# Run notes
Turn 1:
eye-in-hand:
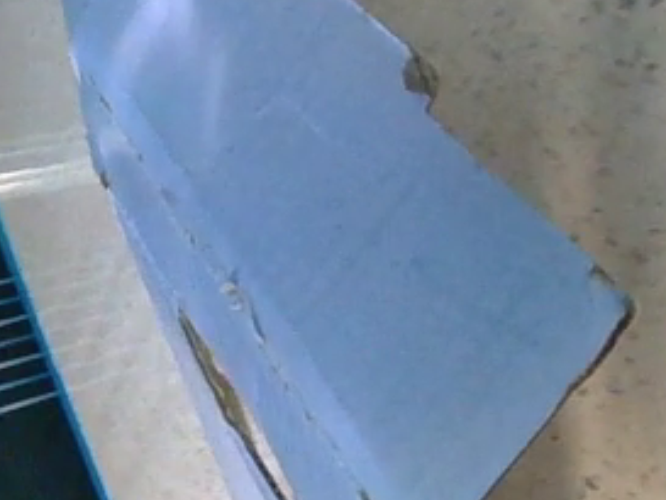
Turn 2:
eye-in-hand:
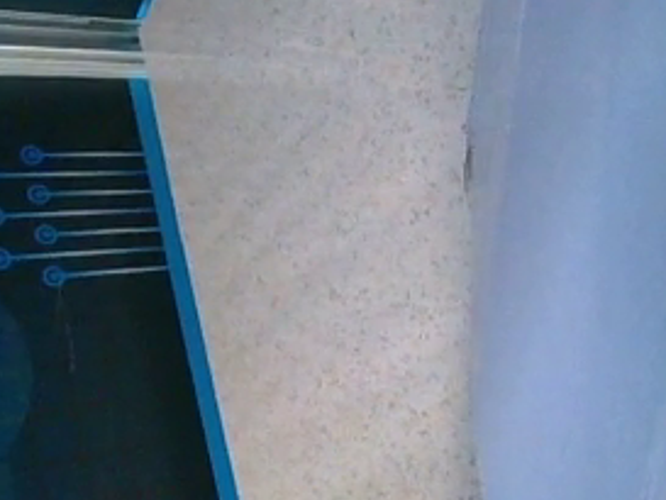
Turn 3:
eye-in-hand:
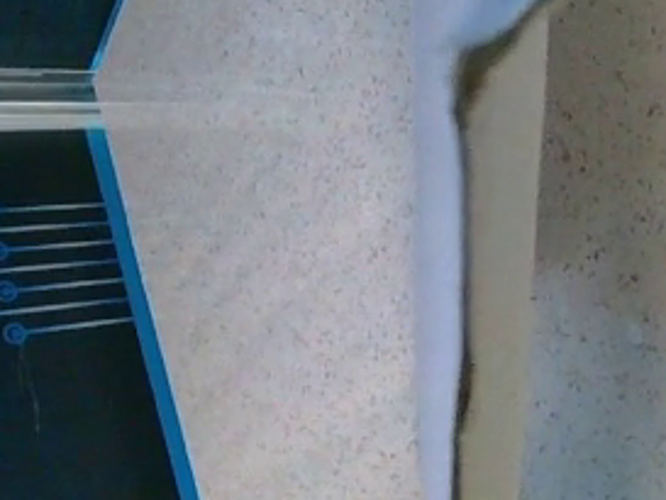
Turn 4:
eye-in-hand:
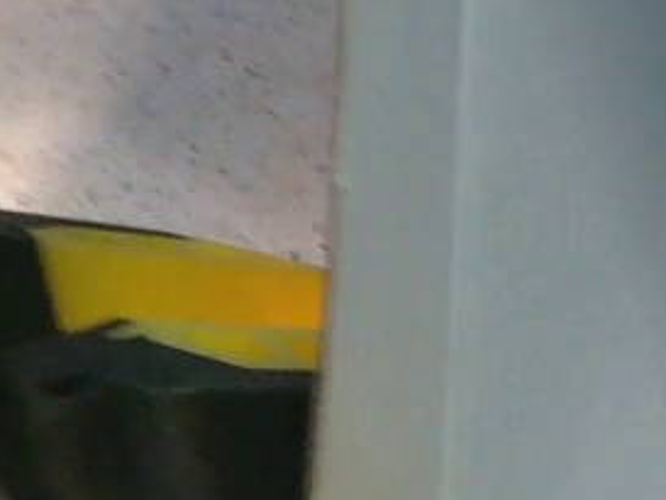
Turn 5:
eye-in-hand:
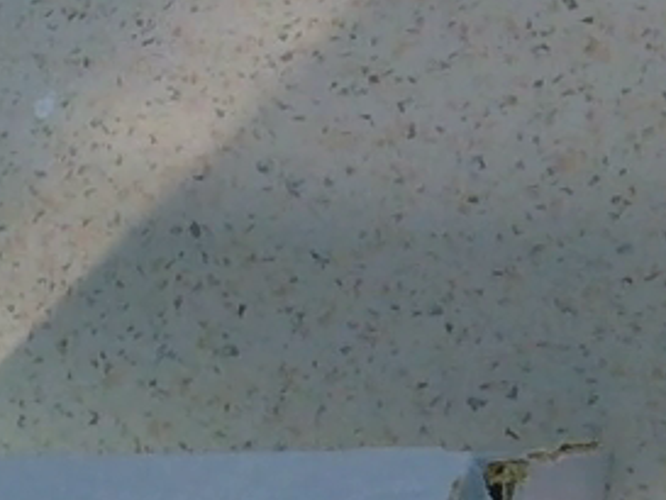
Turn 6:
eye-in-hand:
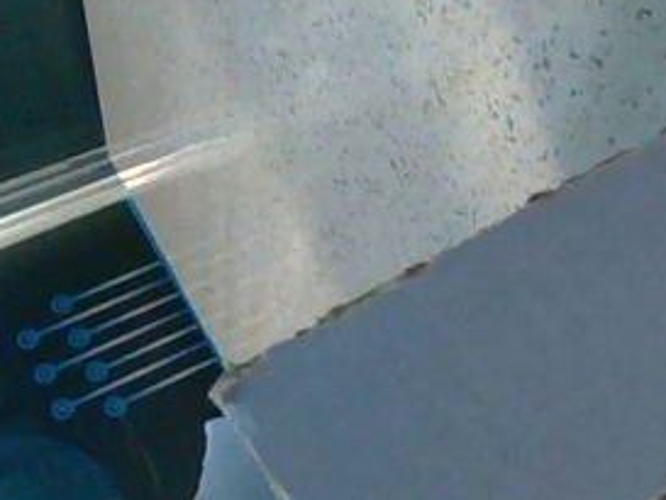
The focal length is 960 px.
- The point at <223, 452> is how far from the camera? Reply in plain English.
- The point at <223, 452> sits about 8.1 centimetres away.
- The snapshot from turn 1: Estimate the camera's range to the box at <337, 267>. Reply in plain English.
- The depth is 11.1 centimetres.
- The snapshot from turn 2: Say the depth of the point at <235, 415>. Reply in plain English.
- 71.4 centimetres, roughly.
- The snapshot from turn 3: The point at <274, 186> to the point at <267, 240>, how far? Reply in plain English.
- Best guess: 3.4 centimetres.
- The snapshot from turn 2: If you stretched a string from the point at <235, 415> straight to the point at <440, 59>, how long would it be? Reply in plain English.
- I get 35.5 centimetres.
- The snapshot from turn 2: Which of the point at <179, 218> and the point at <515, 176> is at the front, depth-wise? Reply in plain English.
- That's the point at <515, 176>.
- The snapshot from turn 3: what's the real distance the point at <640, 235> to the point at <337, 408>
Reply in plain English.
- Straight line: 23.8 centimetres.
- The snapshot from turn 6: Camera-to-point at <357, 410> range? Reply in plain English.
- 7.9 centimetres.
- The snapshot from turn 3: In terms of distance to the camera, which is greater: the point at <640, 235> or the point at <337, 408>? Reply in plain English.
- the point at <337, 408>
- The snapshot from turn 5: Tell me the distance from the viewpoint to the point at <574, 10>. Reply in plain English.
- Somewhere near 26.2 centimetres.
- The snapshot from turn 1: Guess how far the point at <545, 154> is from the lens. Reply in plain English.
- Depth: 23.6 centimetres.
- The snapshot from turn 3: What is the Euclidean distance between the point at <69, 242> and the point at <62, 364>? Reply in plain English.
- I get 11.1 centimetres.
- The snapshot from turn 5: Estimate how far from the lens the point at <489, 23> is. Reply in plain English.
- Its depth is about 27.0 centimetres.
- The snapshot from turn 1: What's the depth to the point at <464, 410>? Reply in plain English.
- Maybe 9.4 centimetres.
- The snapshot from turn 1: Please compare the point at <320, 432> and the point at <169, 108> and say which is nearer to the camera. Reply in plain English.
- The point at <320, 432> is nearer.
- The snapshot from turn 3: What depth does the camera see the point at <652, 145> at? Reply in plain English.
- It's about 31.7 centimetres away.
